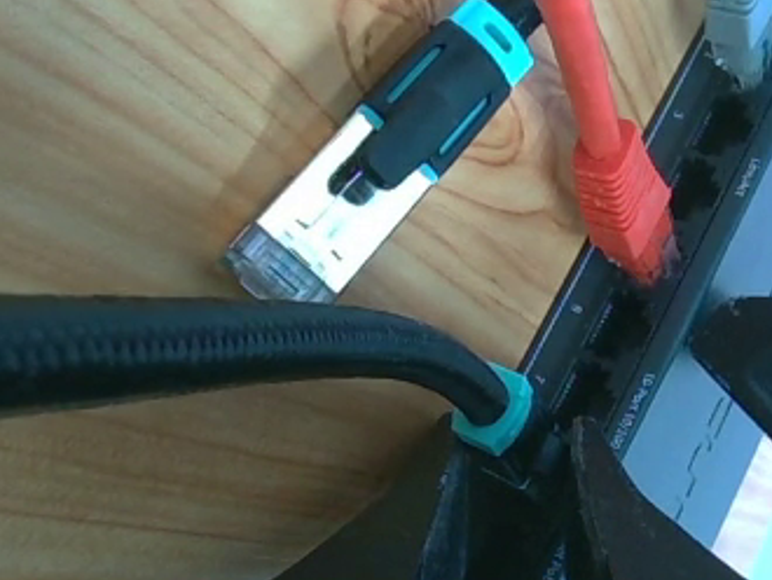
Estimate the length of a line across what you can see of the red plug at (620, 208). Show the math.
Physical size ≈ 1.5 cm
Edges: (588, 224), (668, 186)
Apparent size = √((668 - 588)² + (224 - 186)²) = 89 px
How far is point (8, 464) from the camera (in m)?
0.083
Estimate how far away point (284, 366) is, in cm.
7.4
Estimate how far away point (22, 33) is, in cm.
7.1
